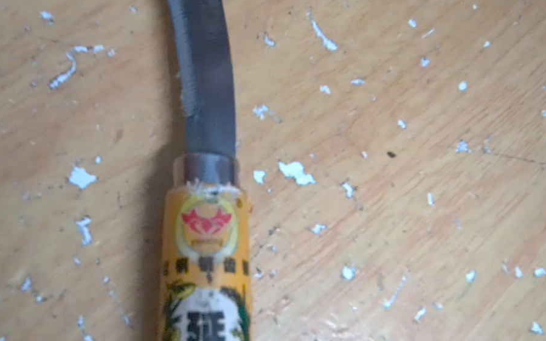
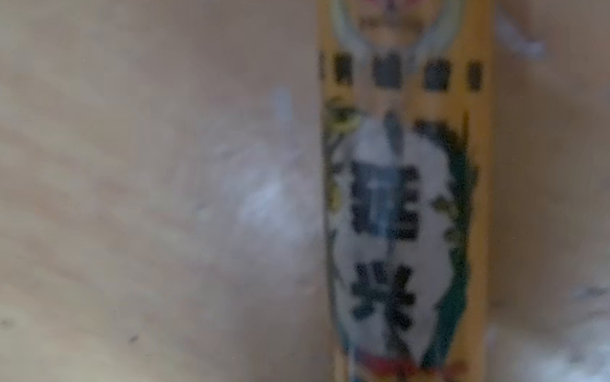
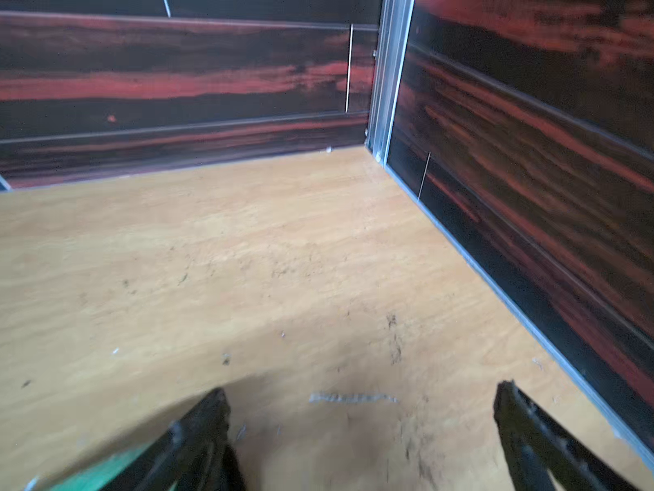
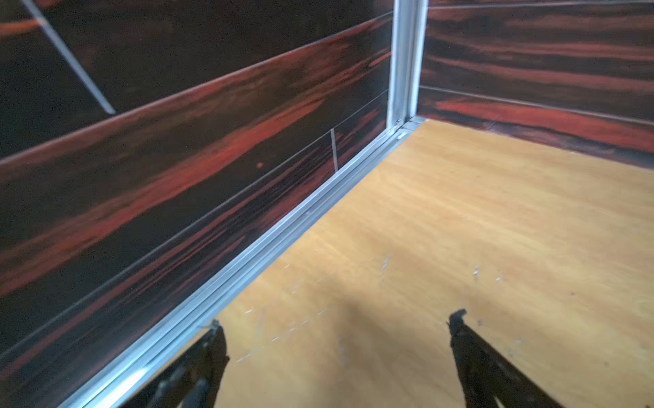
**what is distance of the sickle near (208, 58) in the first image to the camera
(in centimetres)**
Approx. 10.8 centimeters

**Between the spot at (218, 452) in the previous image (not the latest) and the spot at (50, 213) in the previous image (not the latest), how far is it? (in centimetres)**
Approx. 36.8 centimeters

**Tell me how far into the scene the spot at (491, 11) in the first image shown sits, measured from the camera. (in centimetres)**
Approx. 17.9 centimeters

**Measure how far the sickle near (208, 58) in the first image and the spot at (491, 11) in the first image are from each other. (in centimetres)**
Approx. 12.1 centimeters

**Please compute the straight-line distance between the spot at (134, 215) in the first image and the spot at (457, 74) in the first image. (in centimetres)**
Approx. 12.2 centimeters

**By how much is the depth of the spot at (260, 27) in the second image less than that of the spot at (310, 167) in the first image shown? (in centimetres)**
5.2 centimeters

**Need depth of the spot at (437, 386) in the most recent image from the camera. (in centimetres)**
Approx. 16.4 centimeters

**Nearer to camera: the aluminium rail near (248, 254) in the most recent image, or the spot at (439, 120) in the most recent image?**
The aluminium rail near (248, 254) in the most recent image

